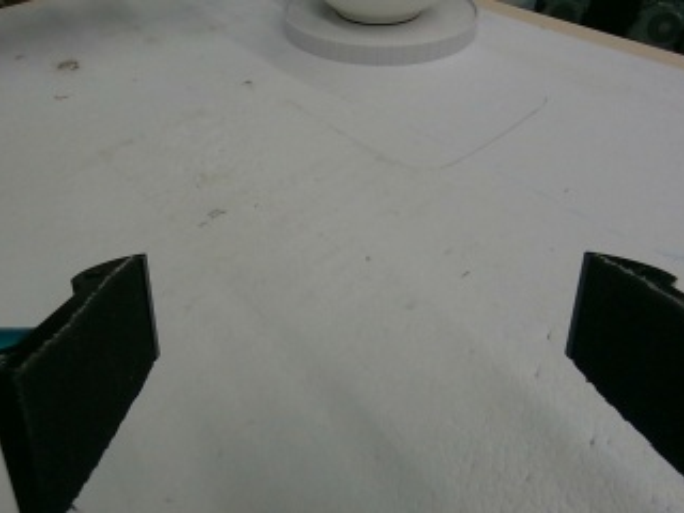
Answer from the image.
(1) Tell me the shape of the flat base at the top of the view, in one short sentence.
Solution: It is a round disc.
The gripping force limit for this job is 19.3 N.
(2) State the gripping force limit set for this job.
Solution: 19.3 N
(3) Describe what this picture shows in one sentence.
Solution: Two black gripper fingers reach over a scuffed white surface, with a pale rounded object on a round grey-white base at the far side.
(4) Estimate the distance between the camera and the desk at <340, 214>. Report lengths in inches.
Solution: About 9.3 inches.
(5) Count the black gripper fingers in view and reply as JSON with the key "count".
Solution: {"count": 2}
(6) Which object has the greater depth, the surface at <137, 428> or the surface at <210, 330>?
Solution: The surface at <210, 330>.
